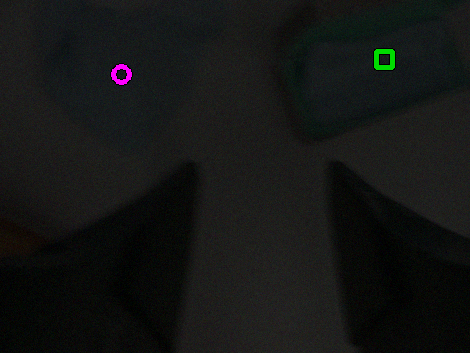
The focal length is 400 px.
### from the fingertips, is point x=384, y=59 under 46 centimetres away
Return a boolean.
True

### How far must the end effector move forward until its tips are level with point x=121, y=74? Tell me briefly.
10.2 centimetres along the approach axis.

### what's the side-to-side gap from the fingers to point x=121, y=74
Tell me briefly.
9.0 centimetres left or so.

